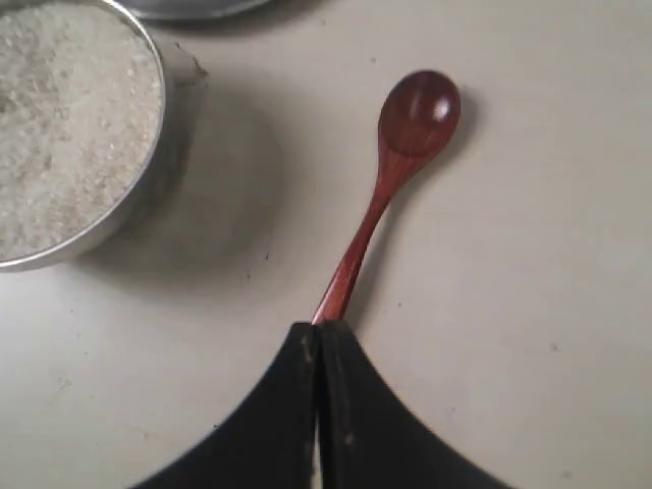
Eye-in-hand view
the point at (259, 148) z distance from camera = 0.278 m
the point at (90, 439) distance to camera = 0.245 m
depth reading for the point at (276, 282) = 0.258 m
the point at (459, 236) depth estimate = 0.257 m
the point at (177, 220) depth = 0.270 m
